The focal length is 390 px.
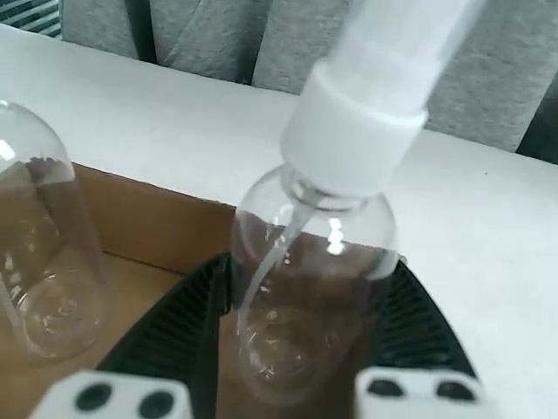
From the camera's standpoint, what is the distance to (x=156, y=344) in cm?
8.6

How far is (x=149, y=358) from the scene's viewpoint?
0.082 m

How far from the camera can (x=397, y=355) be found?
8.1 cm

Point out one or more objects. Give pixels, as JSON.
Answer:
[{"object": "held bottle", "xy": [314, 263]}]

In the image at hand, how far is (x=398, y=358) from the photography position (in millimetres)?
82

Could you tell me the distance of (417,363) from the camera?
8.1 cm

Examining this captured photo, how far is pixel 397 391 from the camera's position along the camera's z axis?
72mm
